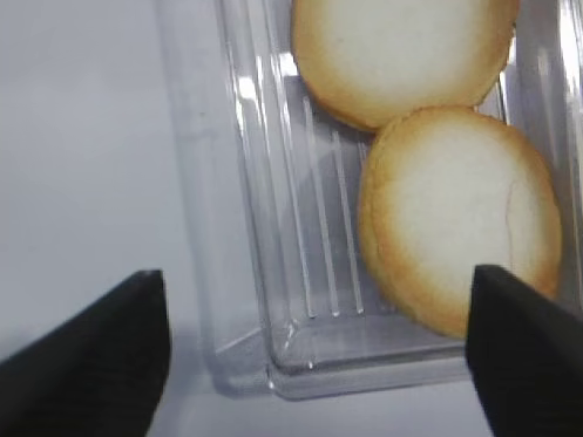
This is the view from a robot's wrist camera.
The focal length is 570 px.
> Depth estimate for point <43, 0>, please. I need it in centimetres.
around 27.5 cm
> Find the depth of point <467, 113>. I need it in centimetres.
around 22.9 cm
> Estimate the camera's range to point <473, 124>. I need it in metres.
around 0.228 m
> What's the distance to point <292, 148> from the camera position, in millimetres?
around 269 mm
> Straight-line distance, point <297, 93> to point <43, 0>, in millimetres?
around 128 mm
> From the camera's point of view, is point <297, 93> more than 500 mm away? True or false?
false
